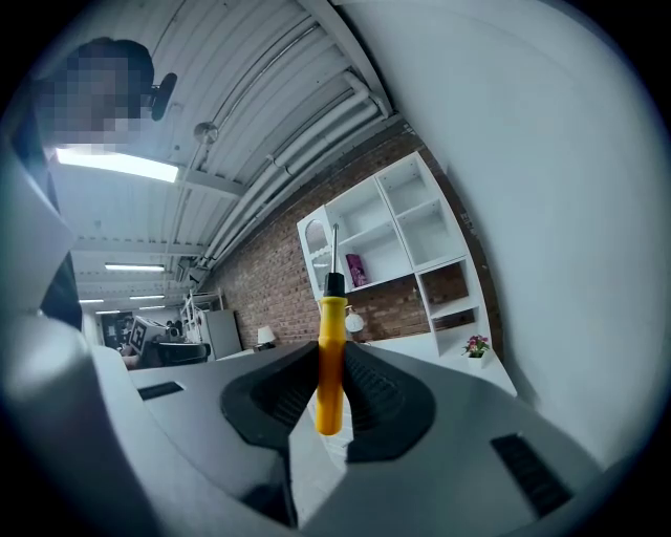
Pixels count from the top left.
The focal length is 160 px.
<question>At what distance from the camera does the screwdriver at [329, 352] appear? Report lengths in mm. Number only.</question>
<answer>100</answer>
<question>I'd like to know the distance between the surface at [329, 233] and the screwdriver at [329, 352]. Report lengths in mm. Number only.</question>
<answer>1025</answer>
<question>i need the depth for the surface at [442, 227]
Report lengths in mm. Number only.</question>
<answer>895</answer>
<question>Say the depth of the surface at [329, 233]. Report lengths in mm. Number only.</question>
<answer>1082</answer>
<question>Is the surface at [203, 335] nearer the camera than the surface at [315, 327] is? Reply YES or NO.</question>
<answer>NO</answer>
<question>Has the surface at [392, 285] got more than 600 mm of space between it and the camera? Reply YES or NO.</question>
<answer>YES</answer>
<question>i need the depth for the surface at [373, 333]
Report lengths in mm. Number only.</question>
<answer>1243</answer>
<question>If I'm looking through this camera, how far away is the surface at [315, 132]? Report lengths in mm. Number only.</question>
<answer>1046</answer>
